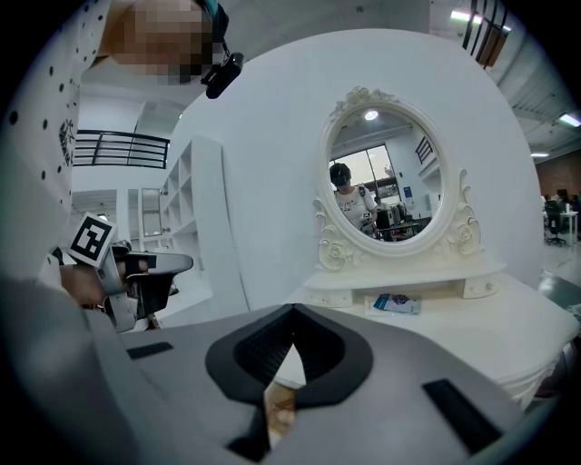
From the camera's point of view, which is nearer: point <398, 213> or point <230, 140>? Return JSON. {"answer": "point <398, 213>"}
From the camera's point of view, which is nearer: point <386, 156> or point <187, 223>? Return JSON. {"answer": "point <386, 156>"}
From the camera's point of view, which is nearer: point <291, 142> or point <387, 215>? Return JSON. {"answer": "point <387, 215>"}
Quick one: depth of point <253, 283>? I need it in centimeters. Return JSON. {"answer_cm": 91.6}
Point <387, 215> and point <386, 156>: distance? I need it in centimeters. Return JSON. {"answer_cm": 23.8}
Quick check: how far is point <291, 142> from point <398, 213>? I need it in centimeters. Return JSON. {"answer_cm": 60.2}
